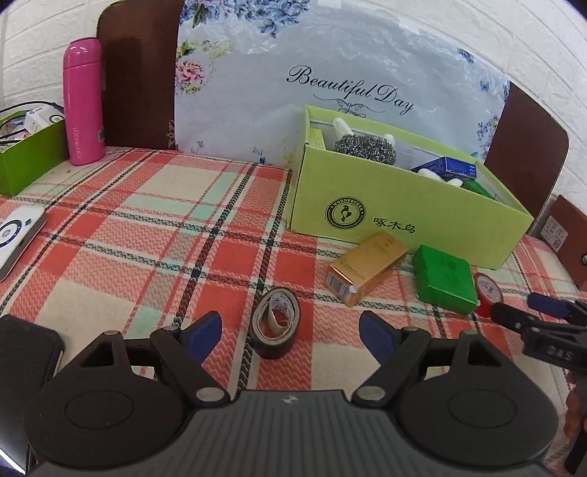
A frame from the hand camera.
The black tape roll measures 2.8 cm across.
Of the black tape roll and the green box at (445, 285), the one farther from the camera is the green box.
